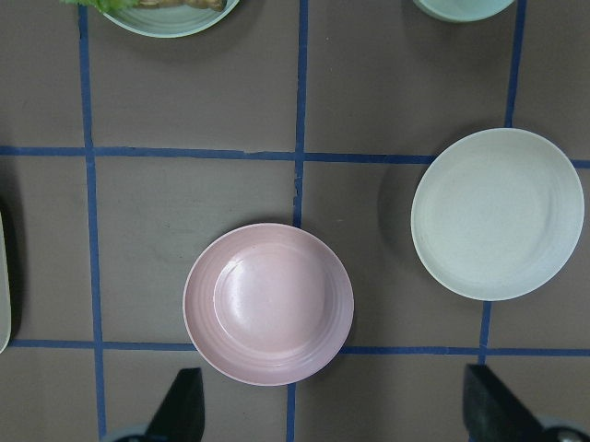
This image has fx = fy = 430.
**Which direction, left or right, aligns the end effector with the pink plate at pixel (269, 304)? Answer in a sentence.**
Relative to the end effector, the pink plate at pixel (269, 304) falls on the left.

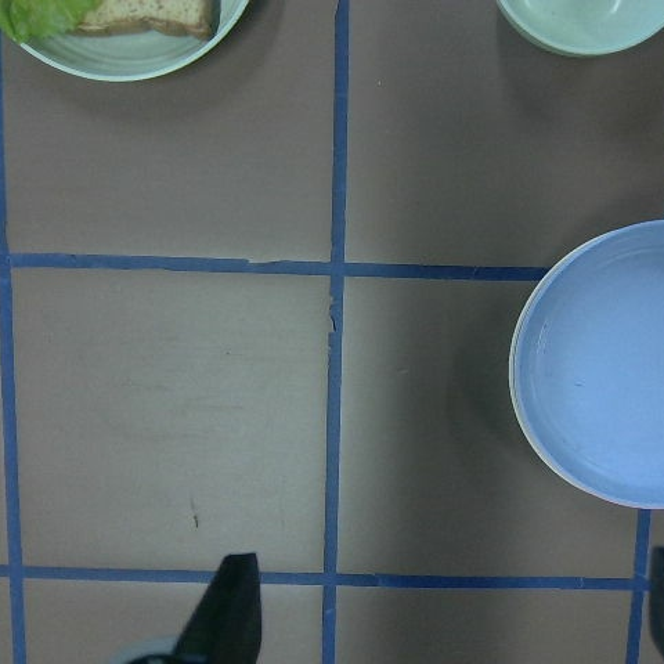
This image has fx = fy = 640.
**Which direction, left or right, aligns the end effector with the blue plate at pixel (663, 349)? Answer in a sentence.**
Relative to the end effector, the blue plate at pixel (663, 349) falls on the right.

